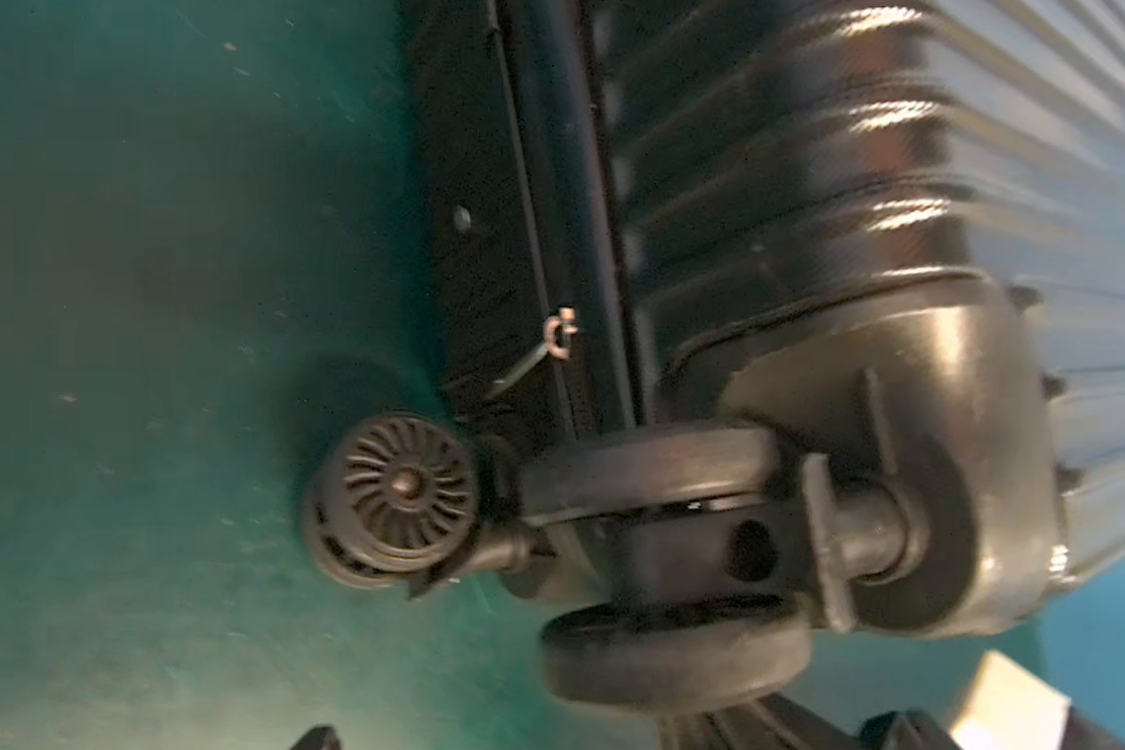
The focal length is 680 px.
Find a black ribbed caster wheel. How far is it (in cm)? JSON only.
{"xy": [390, 510], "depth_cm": 21.8}
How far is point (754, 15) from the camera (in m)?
0.143
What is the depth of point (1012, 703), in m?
0.162
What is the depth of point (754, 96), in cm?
14.3
